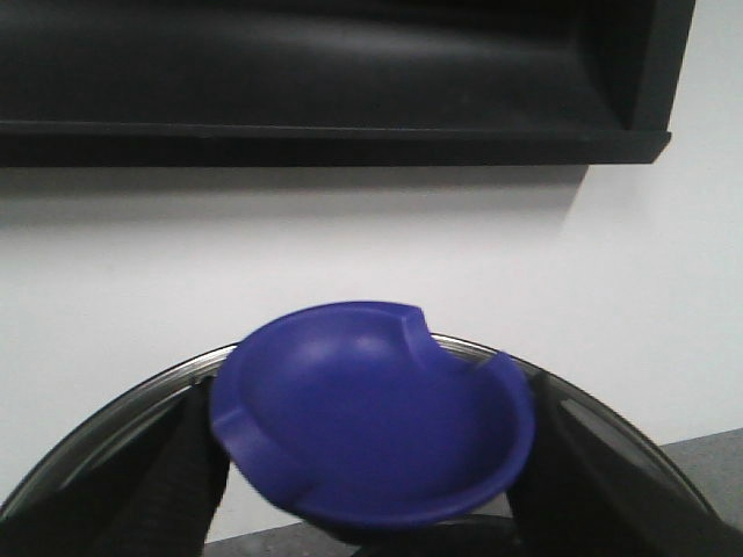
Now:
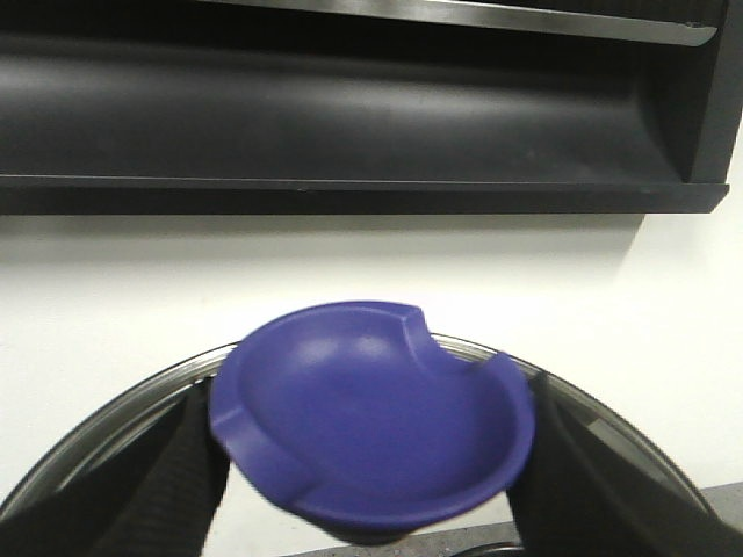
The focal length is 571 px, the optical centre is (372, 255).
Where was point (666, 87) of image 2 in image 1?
[607, 26]
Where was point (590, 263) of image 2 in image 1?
[531, 220]
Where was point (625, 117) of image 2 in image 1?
[564, 60]
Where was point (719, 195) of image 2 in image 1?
[661, 143]
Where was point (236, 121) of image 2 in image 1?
[124, 56]
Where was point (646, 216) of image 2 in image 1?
[589, 167]
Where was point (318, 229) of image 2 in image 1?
[235, 185]
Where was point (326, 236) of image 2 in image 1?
[245, 193]
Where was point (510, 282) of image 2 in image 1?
[449, 241]
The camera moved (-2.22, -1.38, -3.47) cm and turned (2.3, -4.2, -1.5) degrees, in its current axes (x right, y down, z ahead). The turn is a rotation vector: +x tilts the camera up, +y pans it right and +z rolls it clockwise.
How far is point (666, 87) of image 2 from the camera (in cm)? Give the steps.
In image 1: (607, 26)
Lens distortion: small
Without the rotation = (607, 26) rotated by (-2.3, 4.2, 1.5) degrees = (659, 52)
Disparity in y = 52 - 87 = -35 px
Pixels from centre = 52 - 255 = -203 px
Depth = (focal length · move down - pixels from centre · move ahead) / disparity = (571 · (-1.38) - (-203) · (-3.47)) / (-35) = (-787.98 - 704.41) / (-35) = -1492.39 / (-35) = 42.6 cm
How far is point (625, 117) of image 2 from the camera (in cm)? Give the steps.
In image 1: (564, 60)
Lens distortion: small
Without the rotation = (564, 60) rotated by (-2.3, 4.2, 1.5) degrees = (614, 86)
Disparity in y = 86 - 117 = -31 px
Pixels from centre = 86 - 255 = -169 px
Depth = (focal length · move down - pixels from centre · move ahead) / disparity = (571 · (-1.38) - (-169) · (-3.47)) / (-31) = (-787.98 - 586.43) / (-31) = -1374.41 / (-31) = 44.3 cm
